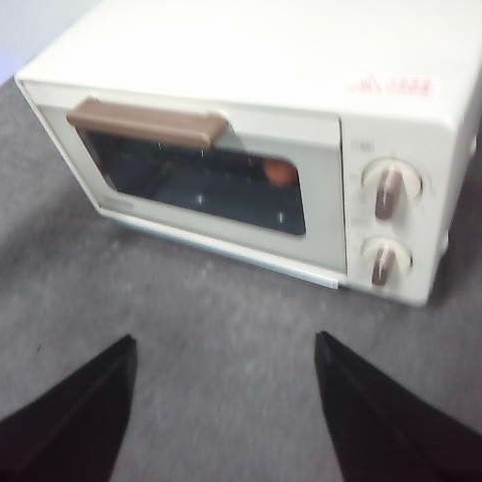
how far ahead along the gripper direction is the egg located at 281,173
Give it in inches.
10.0 in

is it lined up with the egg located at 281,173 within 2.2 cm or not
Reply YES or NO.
NO

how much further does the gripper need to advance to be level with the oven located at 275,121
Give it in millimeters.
200 mm

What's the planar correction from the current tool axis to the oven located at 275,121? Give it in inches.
1.3 in right, 1.5 in up

